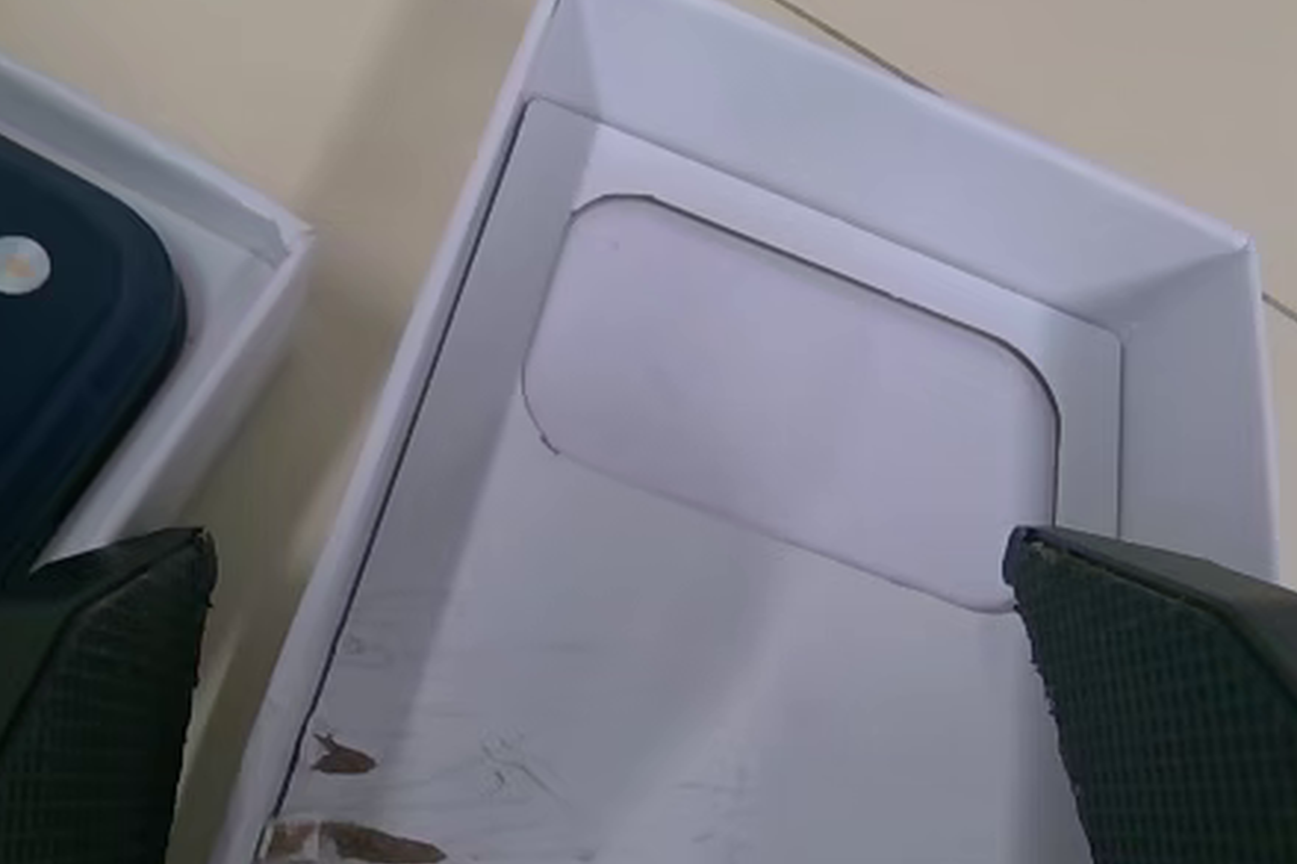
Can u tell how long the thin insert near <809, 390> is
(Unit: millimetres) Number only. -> 72
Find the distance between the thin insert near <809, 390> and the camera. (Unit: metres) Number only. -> 0.153
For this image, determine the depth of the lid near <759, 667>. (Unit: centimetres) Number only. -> 13.1
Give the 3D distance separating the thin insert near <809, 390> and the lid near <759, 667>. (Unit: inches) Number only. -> 1.6
